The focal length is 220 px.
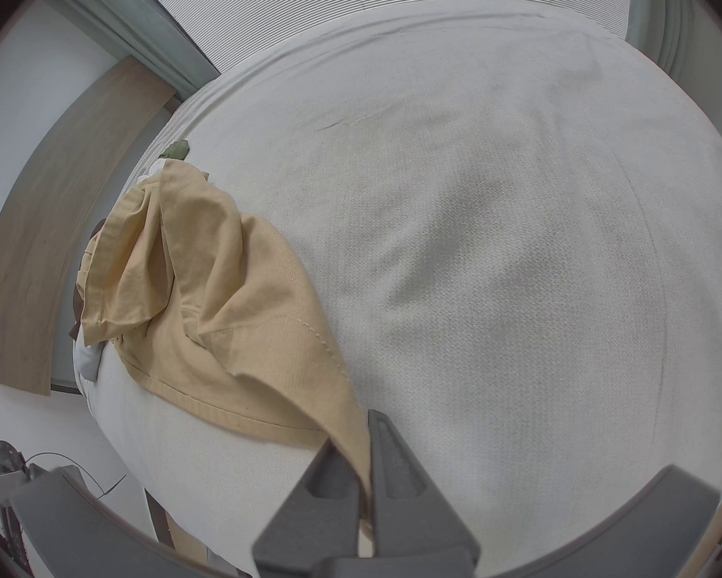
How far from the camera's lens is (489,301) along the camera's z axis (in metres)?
0.101

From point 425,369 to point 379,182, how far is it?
126 mm

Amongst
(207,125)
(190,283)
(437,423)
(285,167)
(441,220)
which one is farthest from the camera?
(207,125)

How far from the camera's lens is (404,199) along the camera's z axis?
138 mm

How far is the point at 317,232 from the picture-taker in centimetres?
15.5

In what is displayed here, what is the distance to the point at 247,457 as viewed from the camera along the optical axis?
0.353 ft

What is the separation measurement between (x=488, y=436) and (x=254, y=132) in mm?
392

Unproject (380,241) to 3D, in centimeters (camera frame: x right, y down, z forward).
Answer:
(1.2, -2.9, 13.4)

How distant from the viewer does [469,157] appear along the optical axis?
0.428 feet

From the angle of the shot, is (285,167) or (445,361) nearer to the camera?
(445,361)

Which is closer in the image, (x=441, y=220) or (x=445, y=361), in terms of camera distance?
(x=445, y=361)

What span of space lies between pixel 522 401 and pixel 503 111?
21.2cm

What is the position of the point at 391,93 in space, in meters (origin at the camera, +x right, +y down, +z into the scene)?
(0.031, -0.204, 0.185)

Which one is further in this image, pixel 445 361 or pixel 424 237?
pixel 424 237

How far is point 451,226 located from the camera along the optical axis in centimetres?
12.1

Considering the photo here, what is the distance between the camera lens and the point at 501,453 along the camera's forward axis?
0.079m

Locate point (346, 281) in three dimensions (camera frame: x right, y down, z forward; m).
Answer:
(-0.009, -0.004, 0.134)

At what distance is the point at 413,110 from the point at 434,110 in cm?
1.9

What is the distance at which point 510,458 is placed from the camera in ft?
0.252

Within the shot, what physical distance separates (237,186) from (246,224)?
13.2 centimetres

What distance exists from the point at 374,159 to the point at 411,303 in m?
0.118

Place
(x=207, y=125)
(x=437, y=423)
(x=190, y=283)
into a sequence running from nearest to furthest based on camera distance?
1. (x=437, y=423)
2. (x=190, y=283)
3. (x=207, y=125)

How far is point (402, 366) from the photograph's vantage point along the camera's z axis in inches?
4.24
